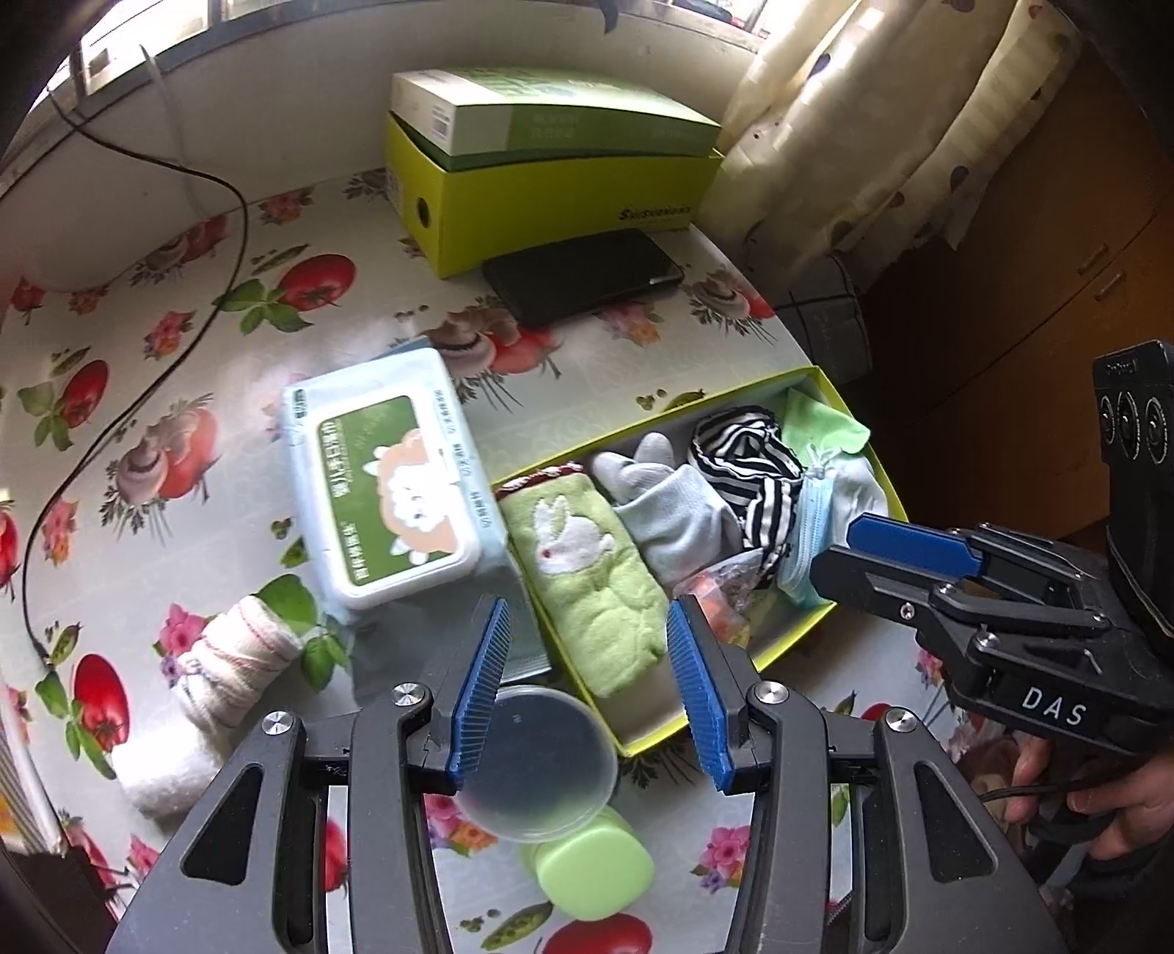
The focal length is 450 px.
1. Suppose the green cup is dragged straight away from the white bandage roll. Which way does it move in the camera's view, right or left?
right
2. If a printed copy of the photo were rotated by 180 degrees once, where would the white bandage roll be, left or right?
right
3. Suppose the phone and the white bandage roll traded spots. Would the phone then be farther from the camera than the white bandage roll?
no
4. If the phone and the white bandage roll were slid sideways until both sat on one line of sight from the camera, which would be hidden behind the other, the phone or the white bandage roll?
the phone
